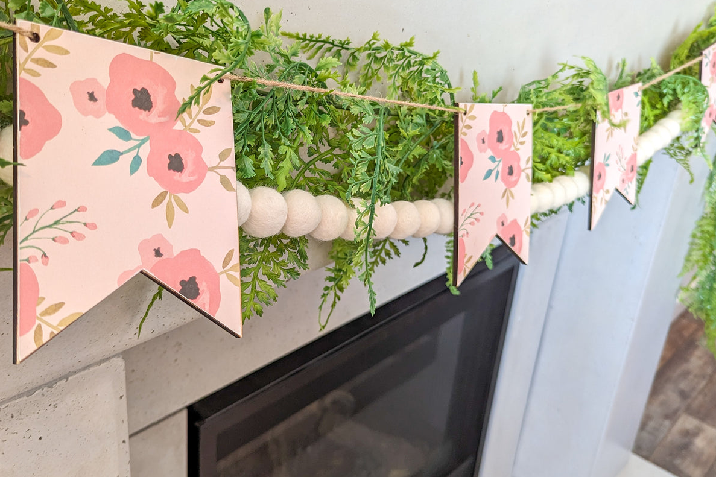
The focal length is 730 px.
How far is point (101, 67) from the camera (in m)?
0.254
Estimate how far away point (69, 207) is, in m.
0.248
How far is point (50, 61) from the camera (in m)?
0.242
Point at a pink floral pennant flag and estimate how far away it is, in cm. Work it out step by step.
Pixel: (118, 180)
Edge pixels: (98, 39), (131, 274)
Span in the image = √((131 - 98)² + (274 - 39)²) = 237 px
Physical span ≈ 8.4 cm
Depth = focal length × physical span / span in the image = 730 × 8.4 / 237 = 25.9 cm
